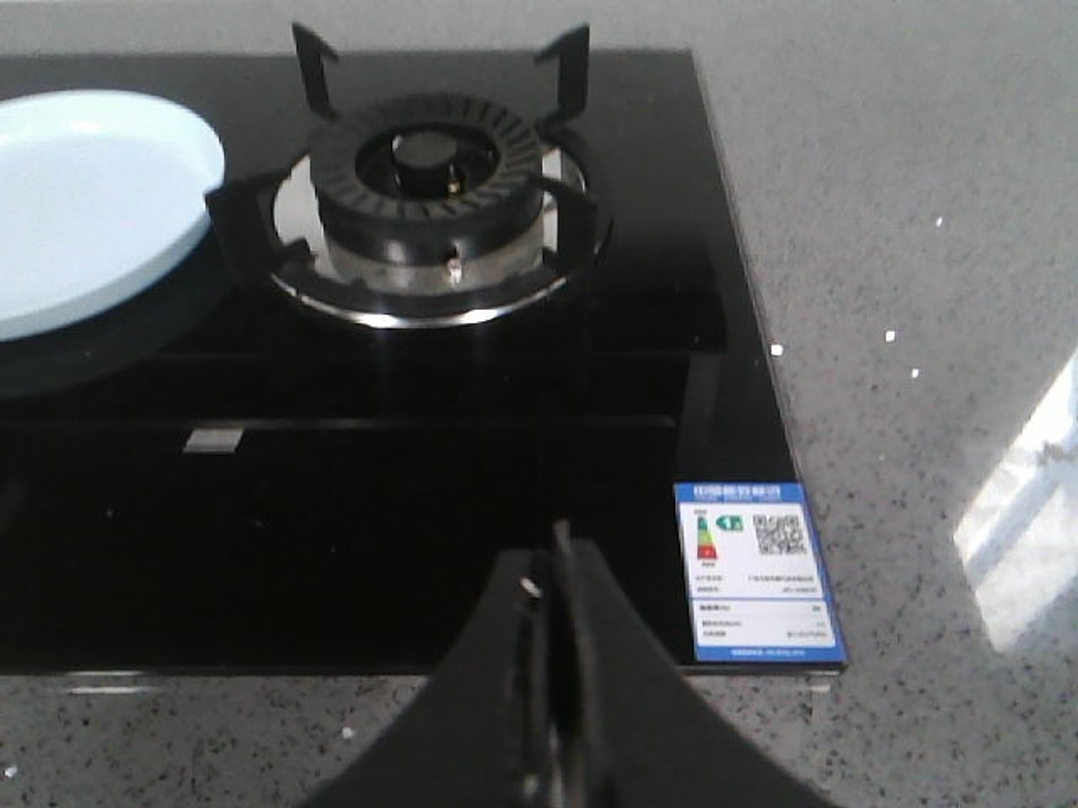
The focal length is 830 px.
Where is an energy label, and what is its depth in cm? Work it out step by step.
Position in the image: (758, 574)
Endpoints: (686, 585), (823, 567)
Size in the image = sqrt((823 - 686)^2 + (585 - 567)^2) = 138 px
Real size ≈ 4.7 cm
Depth = focal length * real size / size in the image = 830 * 4.7 / 138 = 28.3 cm
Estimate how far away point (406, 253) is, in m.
0.368
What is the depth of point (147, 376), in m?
0.344
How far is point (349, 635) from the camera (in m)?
0.267
